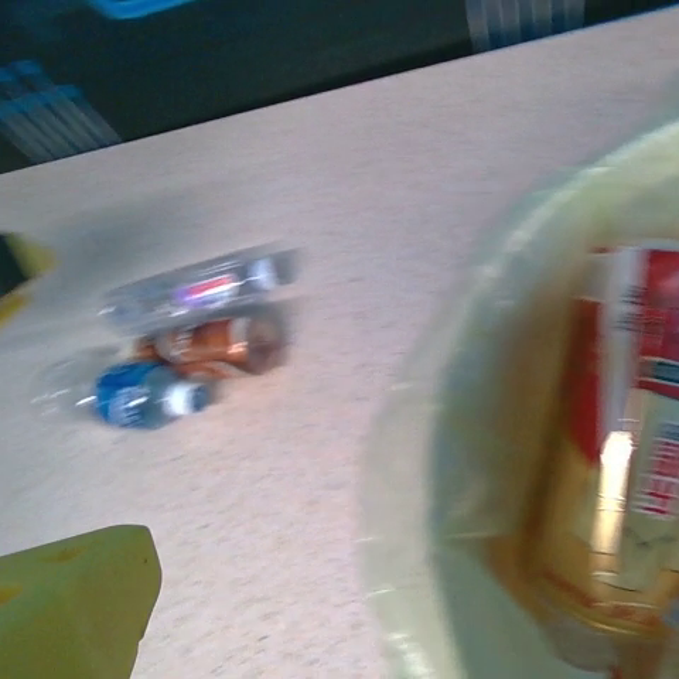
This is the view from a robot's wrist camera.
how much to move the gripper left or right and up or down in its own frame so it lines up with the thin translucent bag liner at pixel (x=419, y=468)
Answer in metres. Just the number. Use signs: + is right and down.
(-0.002, 0.032)
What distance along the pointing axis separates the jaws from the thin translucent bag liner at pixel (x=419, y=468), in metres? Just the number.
0.061
